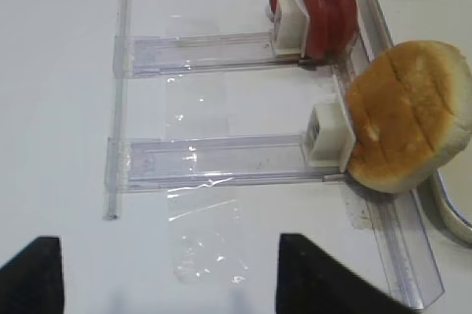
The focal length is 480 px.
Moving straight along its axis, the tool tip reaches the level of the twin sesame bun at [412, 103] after 0.14 meters.
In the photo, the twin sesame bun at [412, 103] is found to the right of the gripper.
